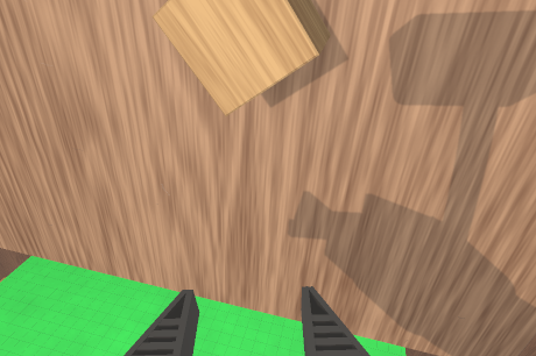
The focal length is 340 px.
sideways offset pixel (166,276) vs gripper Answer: Left 8.7 cm.
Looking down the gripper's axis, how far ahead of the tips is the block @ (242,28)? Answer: 7.6 cm.
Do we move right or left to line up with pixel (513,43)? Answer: Right.
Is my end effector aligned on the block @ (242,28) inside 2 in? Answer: No.
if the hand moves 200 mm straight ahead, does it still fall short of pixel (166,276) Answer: No.
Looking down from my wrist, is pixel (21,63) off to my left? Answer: Yes.
